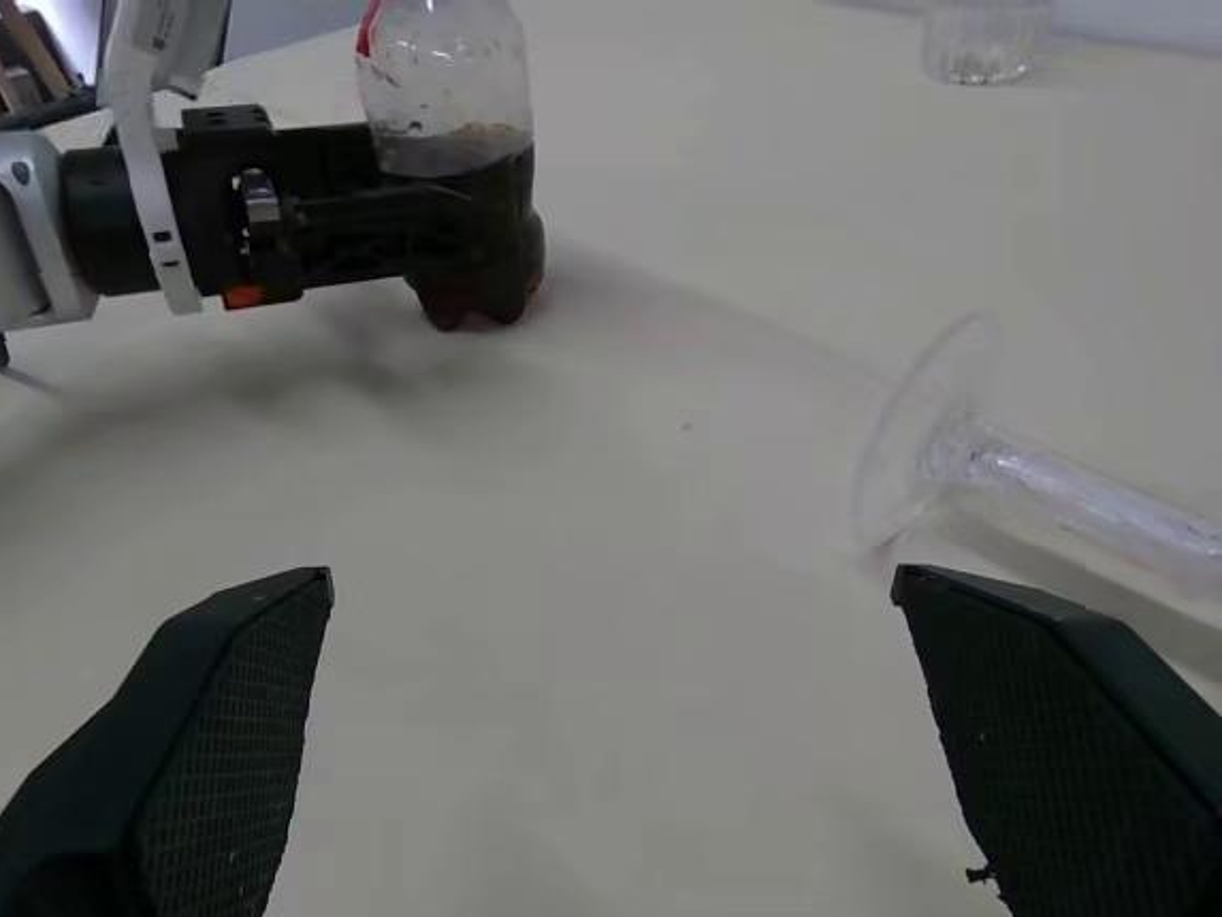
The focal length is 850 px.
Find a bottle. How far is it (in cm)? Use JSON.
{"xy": [442, 62], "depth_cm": 28.3}
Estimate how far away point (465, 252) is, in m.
0.31
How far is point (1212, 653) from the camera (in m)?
0.20
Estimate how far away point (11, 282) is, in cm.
28.4
